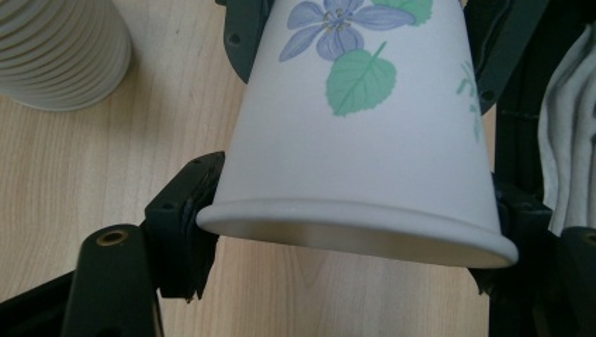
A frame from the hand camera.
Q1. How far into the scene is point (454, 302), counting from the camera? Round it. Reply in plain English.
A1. Point (454, 302) has a depth from the camera of 20 cm.

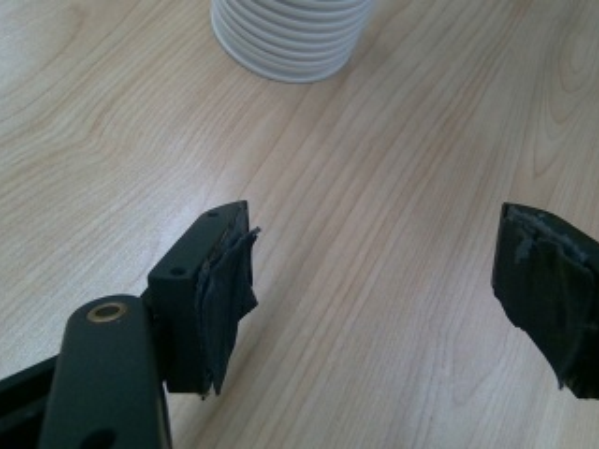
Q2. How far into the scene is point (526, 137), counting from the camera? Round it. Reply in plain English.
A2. Point (526, 137) has a depth from the camera of 21 cm.

